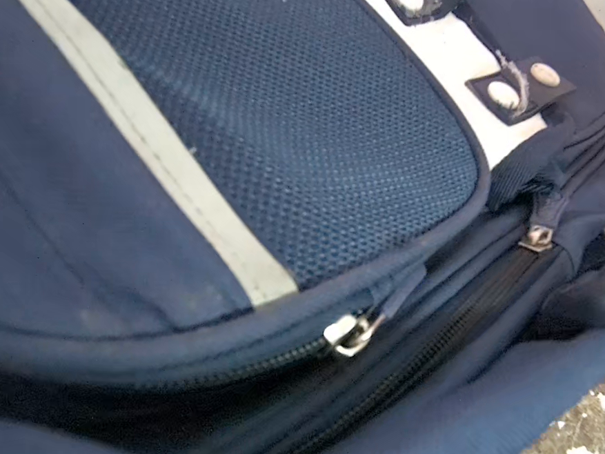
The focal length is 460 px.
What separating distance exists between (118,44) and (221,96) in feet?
0.074

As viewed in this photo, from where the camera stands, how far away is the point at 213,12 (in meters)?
0.136

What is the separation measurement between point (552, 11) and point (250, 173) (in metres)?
0.191

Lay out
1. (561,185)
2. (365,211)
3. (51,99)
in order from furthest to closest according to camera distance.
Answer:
(561,185) > (365,211) > (51,99)

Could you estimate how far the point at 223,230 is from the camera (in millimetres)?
94

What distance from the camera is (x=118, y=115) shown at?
100 millimetres

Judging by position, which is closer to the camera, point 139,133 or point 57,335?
point 57,335

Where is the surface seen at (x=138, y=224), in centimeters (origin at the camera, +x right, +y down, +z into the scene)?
(-2.7, 0.0, 8.7)

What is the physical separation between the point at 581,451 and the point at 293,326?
0.722 feet

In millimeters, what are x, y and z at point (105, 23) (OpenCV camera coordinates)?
(-41, -41, 117)

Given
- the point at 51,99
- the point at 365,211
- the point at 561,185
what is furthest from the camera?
the point at 561,185

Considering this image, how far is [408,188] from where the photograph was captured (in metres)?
0.131

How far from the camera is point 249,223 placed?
99 millimetres

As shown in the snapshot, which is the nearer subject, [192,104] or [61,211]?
[61,211]

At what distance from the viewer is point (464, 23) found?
0.213 metres

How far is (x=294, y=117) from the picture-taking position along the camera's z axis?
0.421 feet

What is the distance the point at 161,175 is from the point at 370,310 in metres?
0.049

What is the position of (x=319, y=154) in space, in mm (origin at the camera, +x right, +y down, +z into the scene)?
(6, -17, 124)

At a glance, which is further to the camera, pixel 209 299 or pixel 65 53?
pixel 65 53

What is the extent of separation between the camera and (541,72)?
19.9 centimetres

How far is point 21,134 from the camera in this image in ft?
0.307

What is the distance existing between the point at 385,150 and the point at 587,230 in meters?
0.095

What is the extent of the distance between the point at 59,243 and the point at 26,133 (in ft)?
0.070
